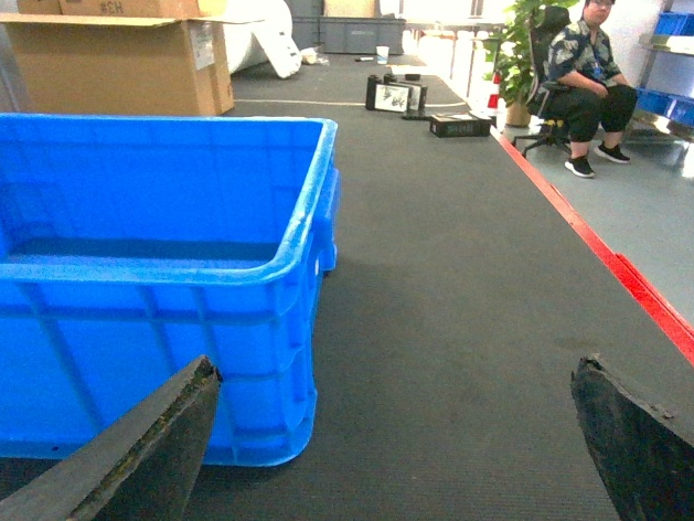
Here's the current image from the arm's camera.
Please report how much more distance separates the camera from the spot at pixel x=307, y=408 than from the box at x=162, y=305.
The gap is 3.1 inches.
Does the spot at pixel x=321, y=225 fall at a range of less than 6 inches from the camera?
Nope
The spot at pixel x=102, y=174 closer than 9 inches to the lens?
Nope
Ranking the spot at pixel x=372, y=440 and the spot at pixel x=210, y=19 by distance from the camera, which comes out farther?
Farther: the spot at pixel x=210, y=19
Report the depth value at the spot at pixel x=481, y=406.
That's 14.2 inches.
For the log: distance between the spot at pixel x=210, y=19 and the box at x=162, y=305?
Straight line: 41.6 inches.
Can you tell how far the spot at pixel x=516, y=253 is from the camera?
Roughly 23.5 inches from the viewpoint.
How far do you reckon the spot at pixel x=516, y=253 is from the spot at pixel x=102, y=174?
21.1 inches
